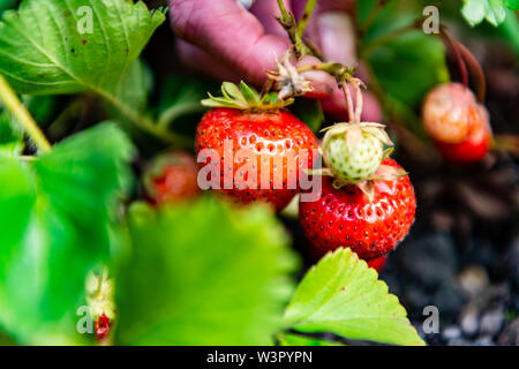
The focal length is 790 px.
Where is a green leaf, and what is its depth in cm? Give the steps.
Position in the image: (203, 276)
Edges: (118, 290), (293, 262)
Span in the image = sqrt((293 - 118)^2 + (290 - 262)^2) = 177 px
Real span: about 3.8 cm
Depth = focal length * real span / span in the image = 790 * 3.8 / 177 = 17.0 cm
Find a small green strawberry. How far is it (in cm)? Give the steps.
Position in the image: (354, 150)
Edges: (326, 165), (386, 135)
Span in the image = sqrt((386 - 326)^2 + (165 - 135)^2) = 67 px
Real span: about 1.9 cm
Depth = focal length * real span / span in the image = 790 * 1.9 / 67 = 22.4 cm
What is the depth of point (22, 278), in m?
0.18
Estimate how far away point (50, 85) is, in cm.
24.7
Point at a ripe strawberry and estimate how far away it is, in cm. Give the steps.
Position in the image: (255, 147)
Edges: (212, 97), (293, 196)
Span in the image = sqrt((293 - 212)^2 + (196 - 97)^2) = 128 px
Real span: about 3.8 cm
Depth = focal length * real span / span in the image = 790 * 3.8 / 128 = 23.5 cm
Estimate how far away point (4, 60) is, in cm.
23.4
